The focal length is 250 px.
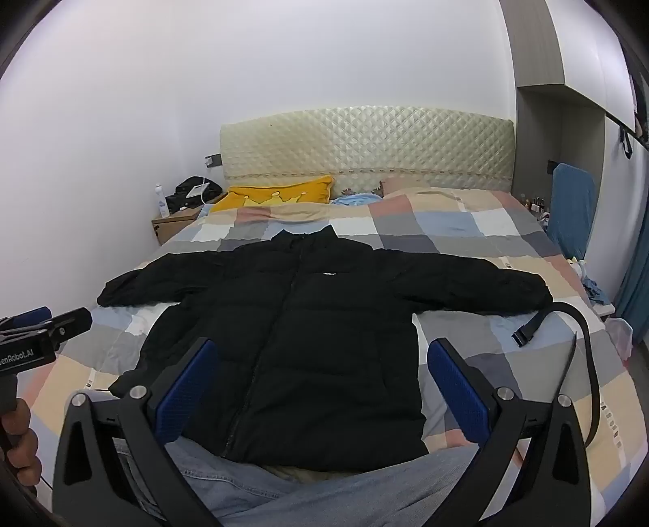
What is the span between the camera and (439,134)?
1.07 metres

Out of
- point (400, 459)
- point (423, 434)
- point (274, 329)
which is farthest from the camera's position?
point (274, 329)

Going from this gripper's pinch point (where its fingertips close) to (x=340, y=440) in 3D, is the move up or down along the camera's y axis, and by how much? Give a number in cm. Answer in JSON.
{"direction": "down", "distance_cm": 18.9}

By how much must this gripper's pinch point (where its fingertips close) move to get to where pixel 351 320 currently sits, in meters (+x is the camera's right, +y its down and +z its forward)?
(0.058, 0.072, 0.366)

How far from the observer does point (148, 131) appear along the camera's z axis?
119.5 cm

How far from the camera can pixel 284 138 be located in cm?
126.3

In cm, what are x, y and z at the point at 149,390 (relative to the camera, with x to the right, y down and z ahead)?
(-6.0, 4.3, 6.4)

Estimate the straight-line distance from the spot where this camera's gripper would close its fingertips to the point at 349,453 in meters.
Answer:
0.23

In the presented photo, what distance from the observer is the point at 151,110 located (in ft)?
3.78

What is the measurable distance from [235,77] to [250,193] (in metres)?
0.83

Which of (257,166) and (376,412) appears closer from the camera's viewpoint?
(376,412)

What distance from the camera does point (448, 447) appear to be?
0.26 m

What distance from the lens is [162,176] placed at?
141.2 cm

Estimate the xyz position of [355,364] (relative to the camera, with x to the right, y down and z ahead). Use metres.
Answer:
(0.056, 0.166, 0.402)

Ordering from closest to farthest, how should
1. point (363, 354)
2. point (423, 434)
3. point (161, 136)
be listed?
point (423, 434) → point (363, 354) → point (161, 136)

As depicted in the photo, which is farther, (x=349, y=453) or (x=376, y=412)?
(x=376, y=412)

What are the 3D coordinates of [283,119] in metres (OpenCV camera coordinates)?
(-0.217, -0.826, 1.214)

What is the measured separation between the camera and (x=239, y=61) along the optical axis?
1110 mm

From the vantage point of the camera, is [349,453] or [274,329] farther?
[274,329]

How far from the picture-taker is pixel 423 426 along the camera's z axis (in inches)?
11.45

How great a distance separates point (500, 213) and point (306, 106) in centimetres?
116.3

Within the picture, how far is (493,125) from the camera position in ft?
3.10

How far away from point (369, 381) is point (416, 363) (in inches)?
3.42

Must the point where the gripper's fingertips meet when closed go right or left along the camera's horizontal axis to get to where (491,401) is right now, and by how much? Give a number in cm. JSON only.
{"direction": "right", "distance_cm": 5.6}

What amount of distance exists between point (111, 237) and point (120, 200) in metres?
0.23

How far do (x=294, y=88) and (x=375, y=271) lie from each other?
3.970 feet

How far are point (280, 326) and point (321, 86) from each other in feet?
4.31
